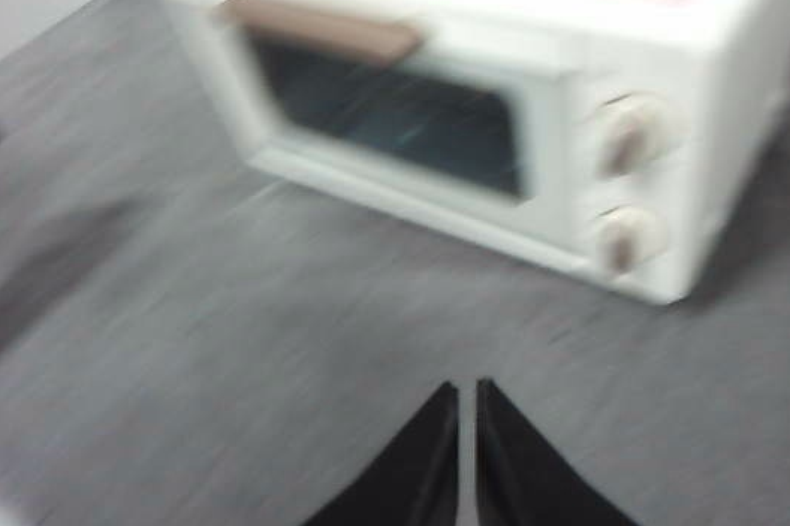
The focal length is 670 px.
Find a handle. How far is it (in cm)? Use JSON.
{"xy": [377, 42], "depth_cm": 33.7}
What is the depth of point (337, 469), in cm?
39.5
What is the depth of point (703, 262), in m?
0.447
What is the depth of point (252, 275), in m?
0.507
